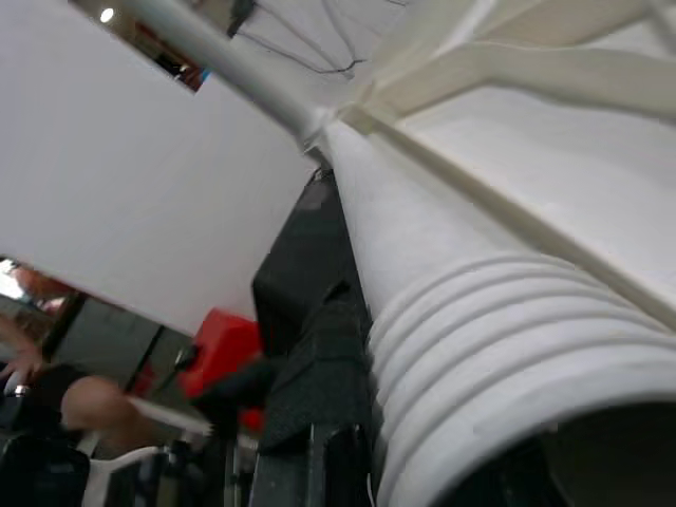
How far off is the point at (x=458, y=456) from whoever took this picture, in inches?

approximately 2.2 in

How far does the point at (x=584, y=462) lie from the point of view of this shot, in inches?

approximately 2.9 in

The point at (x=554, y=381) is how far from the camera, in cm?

approximately 5.8 cm

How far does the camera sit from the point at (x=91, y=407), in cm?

approximately 91.6 cm

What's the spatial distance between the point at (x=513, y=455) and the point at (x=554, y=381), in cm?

approximately 1.3 cm

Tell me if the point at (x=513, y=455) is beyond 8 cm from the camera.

no

